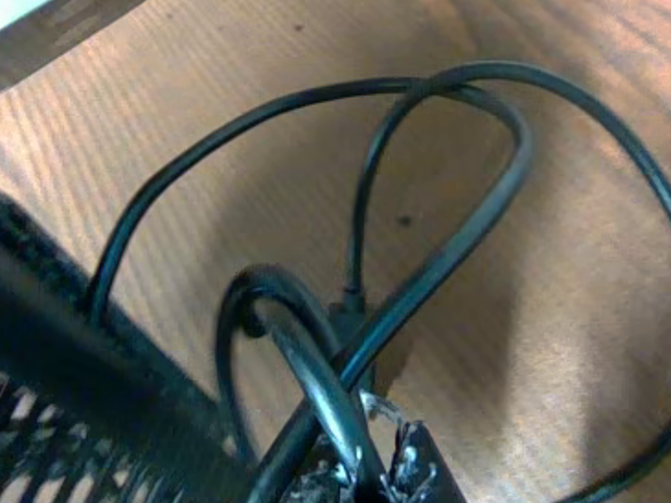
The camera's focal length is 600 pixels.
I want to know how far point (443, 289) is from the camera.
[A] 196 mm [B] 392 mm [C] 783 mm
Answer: [A]
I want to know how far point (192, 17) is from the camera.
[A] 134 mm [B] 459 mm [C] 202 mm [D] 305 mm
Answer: [D]
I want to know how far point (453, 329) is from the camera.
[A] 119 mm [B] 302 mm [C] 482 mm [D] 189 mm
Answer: [D]
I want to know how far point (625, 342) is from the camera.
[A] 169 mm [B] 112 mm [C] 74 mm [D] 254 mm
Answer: [A]
